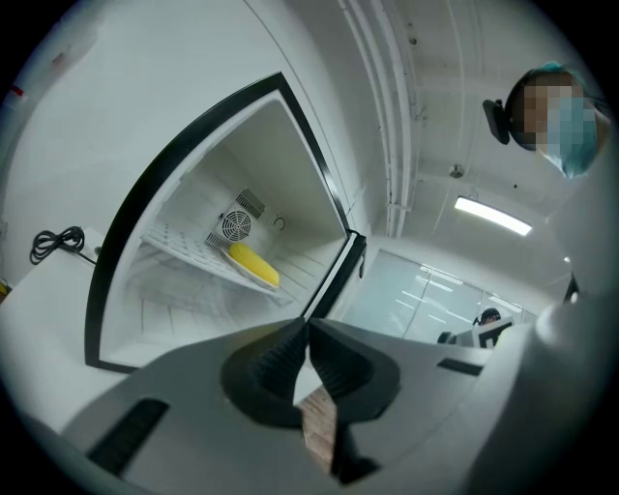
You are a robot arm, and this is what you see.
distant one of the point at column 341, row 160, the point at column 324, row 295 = The point at column 341, row 160.
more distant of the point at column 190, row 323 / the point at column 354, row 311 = The point at column 354, row 311.
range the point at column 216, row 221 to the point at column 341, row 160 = 147cm.
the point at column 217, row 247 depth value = 34cm.
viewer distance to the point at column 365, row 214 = 235cm.
